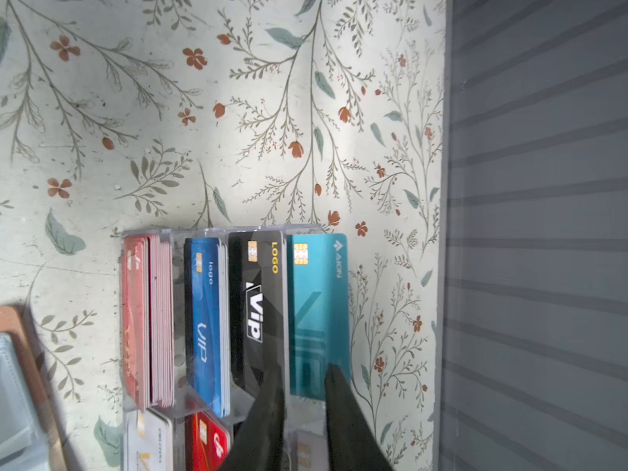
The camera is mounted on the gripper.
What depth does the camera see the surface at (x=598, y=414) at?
273 millimetres

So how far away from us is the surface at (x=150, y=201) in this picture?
187 millimetres

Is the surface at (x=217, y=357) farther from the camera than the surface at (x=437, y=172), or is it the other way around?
the surface at (x=437, y=172)

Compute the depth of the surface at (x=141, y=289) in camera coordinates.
138 millimetres

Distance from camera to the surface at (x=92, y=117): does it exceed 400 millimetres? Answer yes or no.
no

